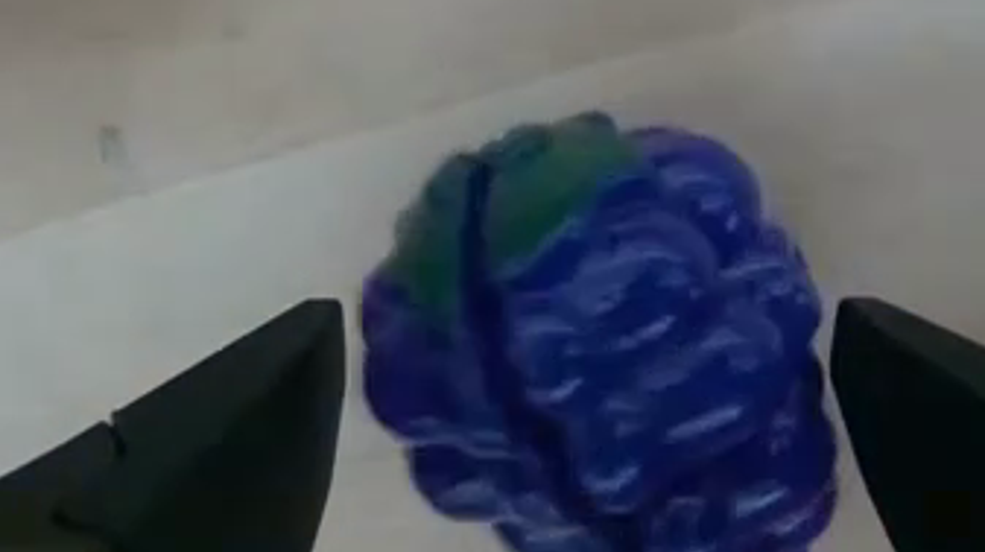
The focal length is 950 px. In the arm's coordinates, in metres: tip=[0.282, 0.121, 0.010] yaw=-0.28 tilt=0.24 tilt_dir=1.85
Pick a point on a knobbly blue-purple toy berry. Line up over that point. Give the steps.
Knobbly blue-purple toy berry: at (609, 366)
Going straight down, the gripper lands at: (597, 349)
Error right in the image ≈ 0.002 m
Error up in the image ≈ 0.004 m
Image right, in the arm's axes = (cos(yaw), sin(yaw)) = (cos(-0.28), sin(-0.28)) = (0.961, -0.276)
Image up, in the arm's axes = (-sin(yaw), cos(yaw)) = (0.276, 0.961)
Move = error right × image right + error up × image up = 0.002 × (0.961, -0.276) + 0.004 × (0.276, 0.961) = (0.003, 0.003) m
Target = tip + move = (0.282, 0.121) + (0.003, 0.003) = (0.285, 0.124) m
Distance to move = √(0.003² + 0.003²) = 0.004 m
Lined up already (within 0.02 m)? 0.004 < 0.02, so yes
